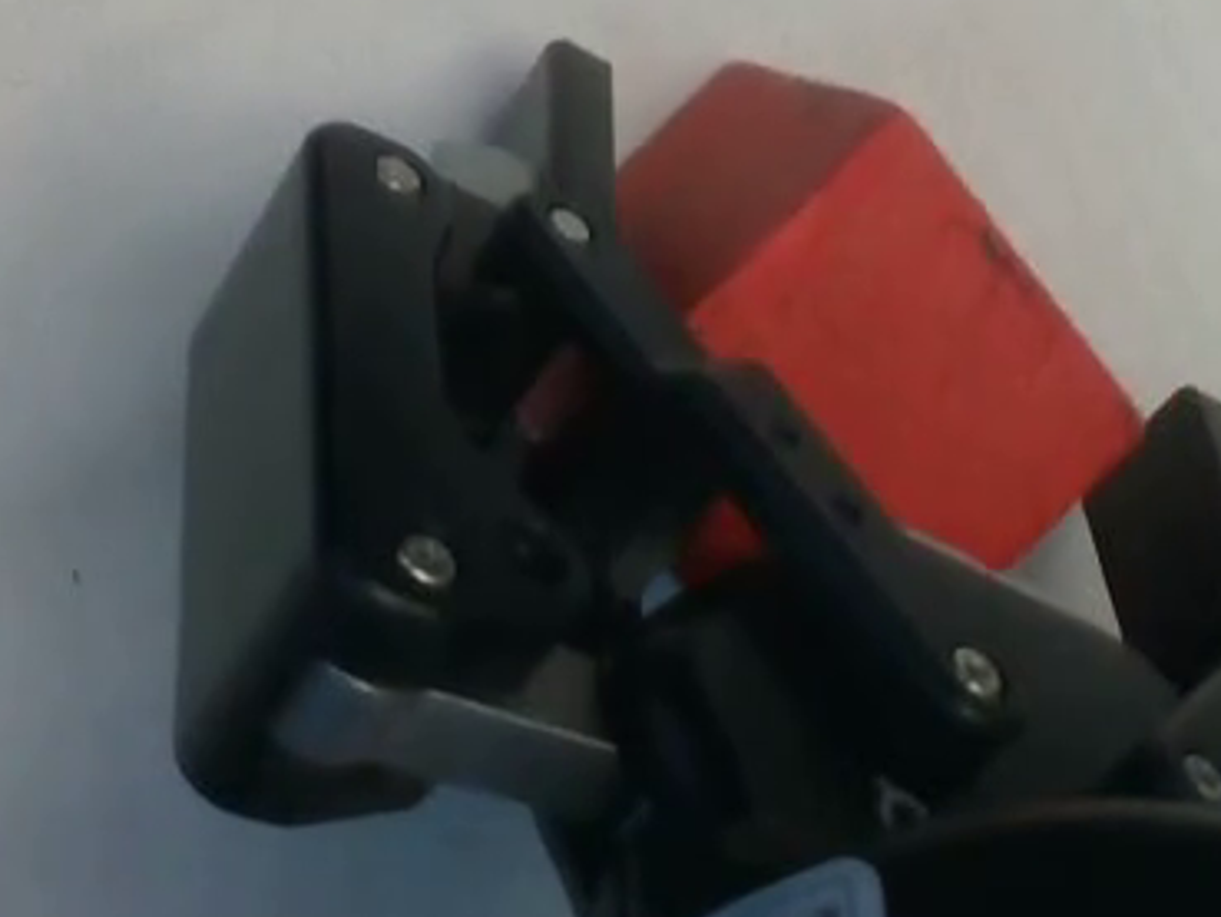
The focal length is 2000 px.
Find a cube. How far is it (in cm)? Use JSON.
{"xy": [881, 302], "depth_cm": 20.5}
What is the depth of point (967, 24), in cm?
24.9
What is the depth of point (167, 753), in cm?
24.6
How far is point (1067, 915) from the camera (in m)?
0.118
